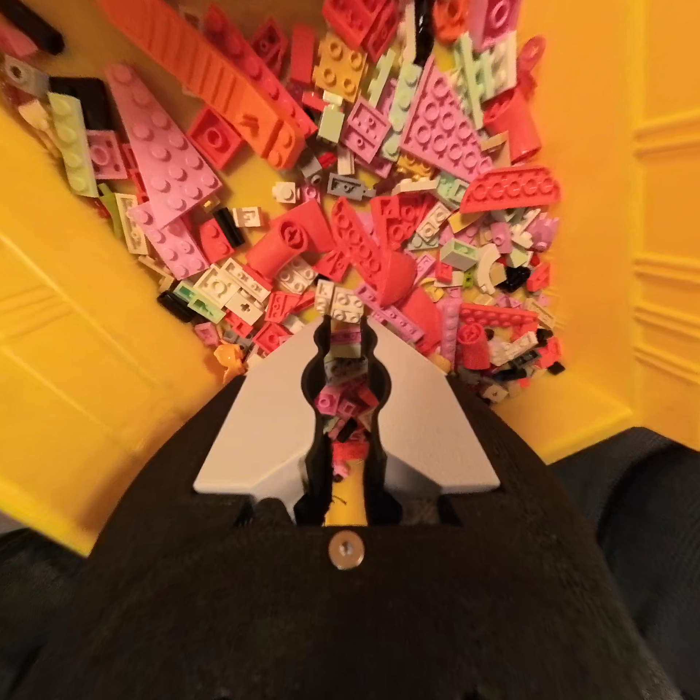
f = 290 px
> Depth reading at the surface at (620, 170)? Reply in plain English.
Seen from the camera, the surface at (620, 170) lies at a depth of 111 millimetres.
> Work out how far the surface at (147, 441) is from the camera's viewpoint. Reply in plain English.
The photo places the surface at (147, 441) at a depth of 99 millimetres.
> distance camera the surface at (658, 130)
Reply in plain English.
Along the camera's viewing axis, the surface at (658, 130) is 96 millimetres out.
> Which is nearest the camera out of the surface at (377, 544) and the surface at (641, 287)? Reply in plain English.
Checking the surface at (377, 544) against the surface at (641, 287), the one with less depth is the surface at (377, 544).
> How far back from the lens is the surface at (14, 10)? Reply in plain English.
The camera depth at the surface at (14, 10) is 94 millimetres.
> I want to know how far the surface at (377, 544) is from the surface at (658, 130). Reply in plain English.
Between the surface at (377, 544) and the surface at (658, 130), the distance is 149 millimetres.
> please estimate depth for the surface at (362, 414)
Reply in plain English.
From the look of it, the surface at (362, 414) is 183 millimetres from the camera.
